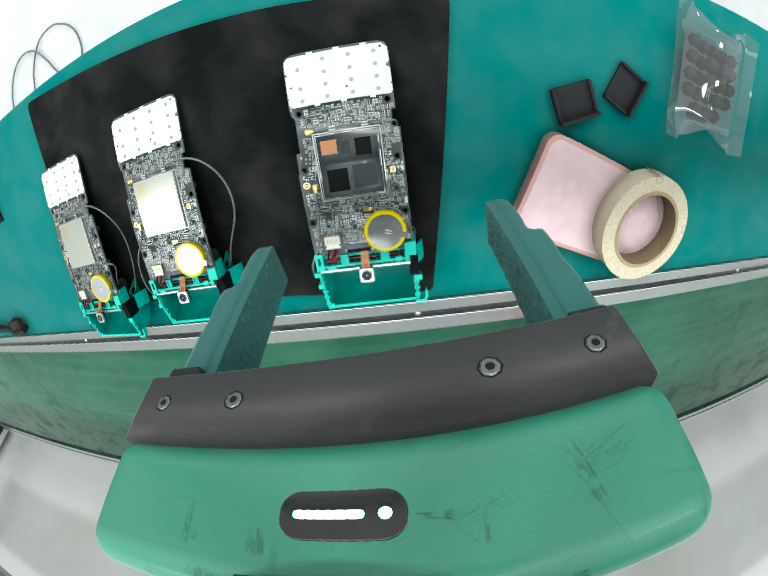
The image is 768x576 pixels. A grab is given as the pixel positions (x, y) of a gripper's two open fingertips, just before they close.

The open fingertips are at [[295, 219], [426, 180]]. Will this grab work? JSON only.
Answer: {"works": true}

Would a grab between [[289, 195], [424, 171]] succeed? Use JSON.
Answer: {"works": true}

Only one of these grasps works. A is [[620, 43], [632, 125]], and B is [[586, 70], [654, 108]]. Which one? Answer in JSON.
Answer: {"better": "B", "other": "slips"}

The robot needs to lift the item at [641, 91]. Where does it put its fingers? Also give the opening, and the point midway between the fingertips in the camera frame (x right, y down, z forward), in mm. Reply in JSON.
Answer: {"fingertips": [[604, 62], [643, 112]], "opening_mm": 48, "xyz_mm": [157, -130, 166]}

